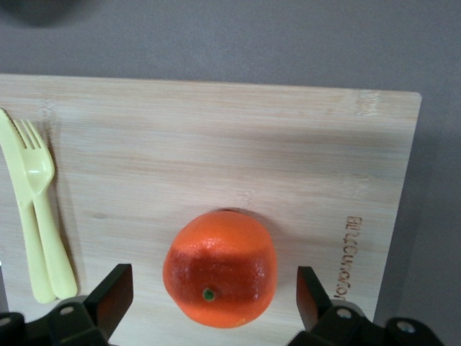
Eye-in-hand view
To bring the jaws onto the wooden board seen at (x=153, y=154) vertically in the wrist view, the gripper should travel 7 cm up.
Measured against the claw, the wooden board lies left.
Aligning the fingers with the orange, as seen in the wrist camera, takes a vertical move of 1 cm up.
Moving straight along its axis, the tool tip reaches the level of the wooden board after 5 cm.
